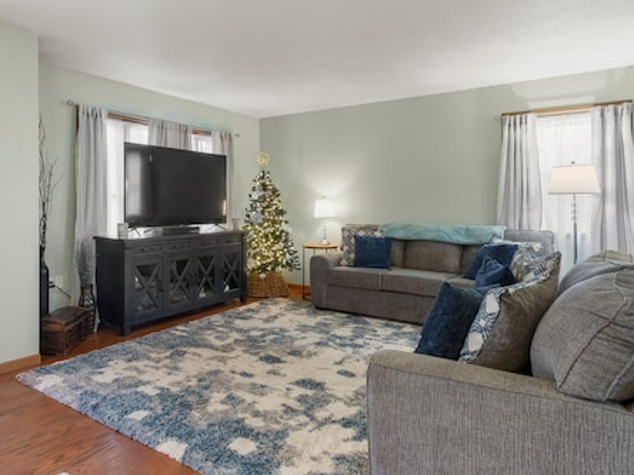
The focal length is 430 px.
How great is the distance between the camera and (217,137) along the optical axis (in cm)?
541

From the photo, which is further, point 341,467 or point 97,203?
point 97,203

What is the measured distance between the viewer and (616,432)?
1274mm

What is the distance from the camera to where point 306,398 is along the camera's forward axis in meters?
2.60

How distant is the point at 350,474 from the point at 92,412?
4.76ft

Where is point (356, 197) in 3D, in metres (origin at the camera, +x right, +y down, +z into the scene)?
(0.49, -0.54, 5.70)

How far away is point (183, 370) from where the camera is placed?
115 inches

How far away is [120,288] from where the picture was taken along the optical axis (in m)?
3.69

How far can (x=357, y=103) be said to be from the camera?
554 centimetres

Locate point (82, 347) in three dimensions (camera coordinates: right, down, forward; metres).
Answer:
(-1.97, 0.92, 3.40)

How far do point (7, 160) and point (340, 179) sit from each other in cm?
392

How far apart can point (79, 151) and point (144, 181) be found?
68 centimetres

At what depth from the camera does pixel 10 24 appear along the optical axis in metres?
2.74

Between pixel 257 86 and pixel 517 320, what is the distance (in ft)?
12.4

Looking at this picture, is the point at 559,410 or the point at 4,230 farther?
the point at 4,230

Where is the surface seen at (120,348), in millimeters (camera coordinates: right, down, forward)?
(-1579, 891, 3297)

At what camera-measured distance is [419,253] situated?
16.1ft

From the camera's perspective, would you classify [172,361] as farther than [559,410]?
Yes

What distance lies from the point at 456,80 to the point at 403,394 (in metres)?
3.93

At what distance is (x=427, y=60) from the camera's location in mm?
3897

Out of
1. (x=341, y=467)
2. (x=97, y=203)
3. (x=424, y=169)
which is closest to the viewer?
(x=341, y=467)

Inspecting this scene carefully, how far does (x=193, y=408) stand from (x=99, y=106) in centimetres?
321

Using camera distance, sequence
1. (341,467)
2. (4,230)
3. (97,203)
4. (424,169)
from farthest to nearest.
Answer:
(424,169)
(97,203)
(4,230)
(341,467)
